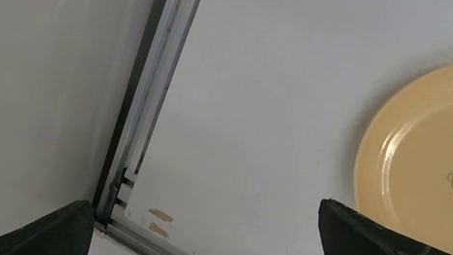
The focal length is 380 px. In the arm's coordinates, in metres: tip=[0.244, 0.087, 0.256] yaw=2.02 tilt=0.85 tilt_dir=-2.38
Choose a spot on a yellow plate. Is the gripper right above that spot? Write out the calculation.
Yellow plate: at (440, 163)
Going straight down, the gripper lands at: (294, 159)
Offset right in the picture ≈ 0.127 m
Offset up in the picture ≈ 0.000 m
Picture right, in the arm's axes = (cos(yaw), sin(yaw)) = (cos(2.02), sin(2.02)) = (-0.434, 0.901)
Picture up, in the arm's axes = (-sin(yaw), cos(yaw)) = (-0.901, -0.434)
Move = offset right × picture right + offset up × picture up = 0.127 × (-0.434, 0.901) + 0.000 × (-0.901, -0.434) = (-0.055, 0.114) m
Goal = tip + move = (0.244, 0.087) + (-0.055, 0.114) = (0.189, 0.201) m
Length of the move = √((-0.055)² + 0.114²) = 0.127 m
Lined up (within 0.02 m)? 0.127 ≥ 0.02, so no
